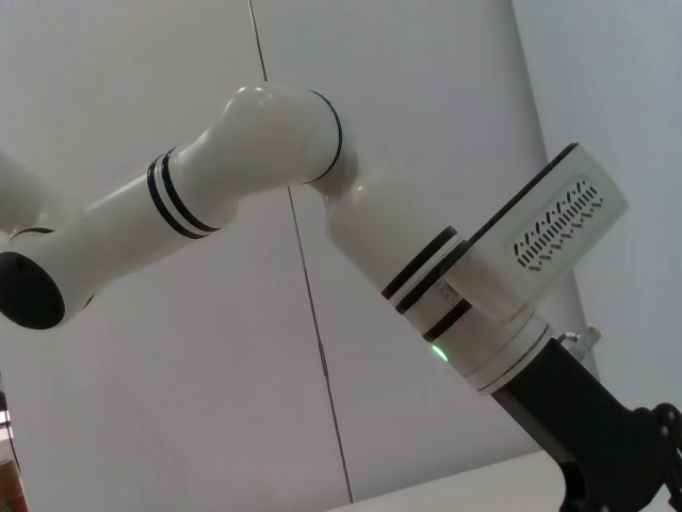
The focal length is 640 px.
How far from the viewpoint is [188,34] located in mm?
798

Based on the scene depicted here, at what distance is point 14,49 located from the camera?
0.762 metres

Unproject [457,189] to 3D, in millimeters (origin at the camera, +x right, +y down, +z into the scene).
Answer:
(149, -93, 875)

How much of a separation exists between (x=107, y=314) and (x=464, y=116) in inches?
20.67

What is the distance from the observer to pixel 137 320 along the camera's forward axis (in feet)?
2.599

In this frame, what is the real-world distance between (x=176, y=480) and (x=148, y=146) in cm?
41.0

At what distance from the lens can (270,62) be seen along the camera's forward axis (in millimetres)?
817

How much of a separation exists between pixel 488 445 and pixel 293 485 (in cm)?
27.2

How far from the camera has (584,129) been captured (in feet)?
2.627

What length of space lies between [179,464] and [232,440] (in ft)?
0.226

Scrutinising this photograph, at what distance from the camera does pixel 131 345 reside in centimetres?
79.0

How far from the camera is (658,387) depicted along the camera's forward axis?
31.05 inches

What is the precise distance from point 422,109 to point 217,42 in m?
0.275

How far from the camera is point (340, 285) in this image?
844 millimetres

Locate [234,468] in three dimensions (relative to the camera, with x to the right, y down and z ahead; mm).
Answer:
(-142, 265, 814)

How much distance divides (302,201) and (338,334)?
180 millimetres

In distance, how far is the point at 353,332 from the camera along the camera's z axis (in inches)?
33.42

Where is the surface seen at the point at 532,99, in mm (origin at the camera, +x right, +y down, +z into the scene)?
(255, -218, 898)
